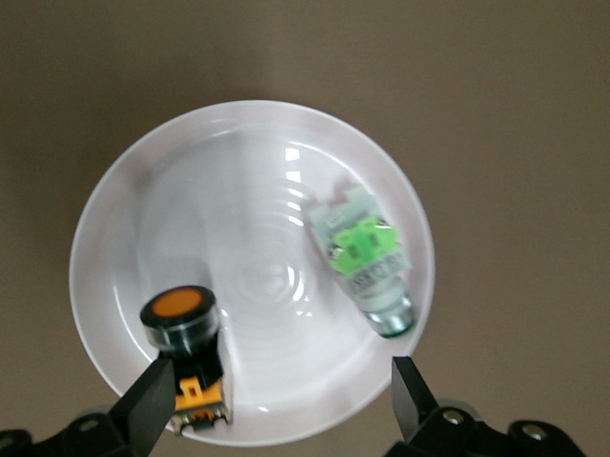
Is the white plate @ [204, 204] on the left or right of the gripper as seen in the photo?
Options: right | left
left
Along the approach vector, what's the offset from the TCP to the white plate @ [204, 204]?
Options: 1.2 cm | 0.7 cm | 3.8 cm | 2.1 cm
3.8 cm
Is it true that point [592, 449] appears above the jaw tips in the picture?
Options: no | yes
no
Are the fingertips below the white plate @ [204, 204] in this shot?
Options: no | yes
yes
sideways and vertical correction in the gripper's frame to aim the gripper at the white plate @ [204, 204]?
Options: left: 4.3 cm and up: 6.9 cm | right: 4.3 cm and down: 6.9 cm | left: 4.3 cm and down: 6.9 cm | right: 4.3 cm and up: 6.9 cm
left: 4.3 cm and up: 6.9 cm
